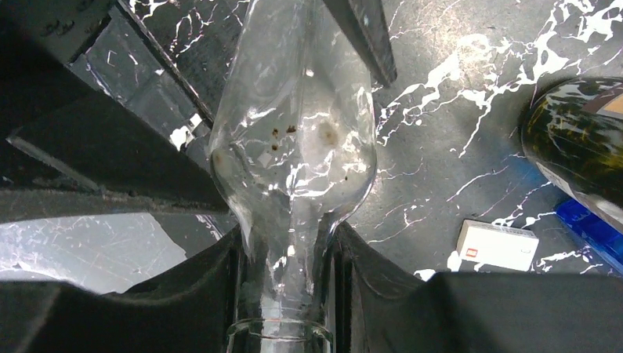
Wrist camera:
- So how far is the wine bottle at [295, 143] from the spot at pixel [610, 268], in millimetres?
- The 3D distance between the wine bottle at [295, 143] and the spot at pixel [610, 268] comes to 311 mm.
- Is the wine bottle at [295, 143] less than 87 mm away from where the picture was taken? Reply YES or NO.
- NO
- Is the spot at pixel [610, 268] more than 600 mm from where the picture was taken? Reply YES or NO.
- NO
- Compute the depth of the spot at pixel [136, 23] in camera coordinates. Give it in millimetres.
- Relative to the camera, the spot at pixel [136, 23] sits at a depth of 303 mm.
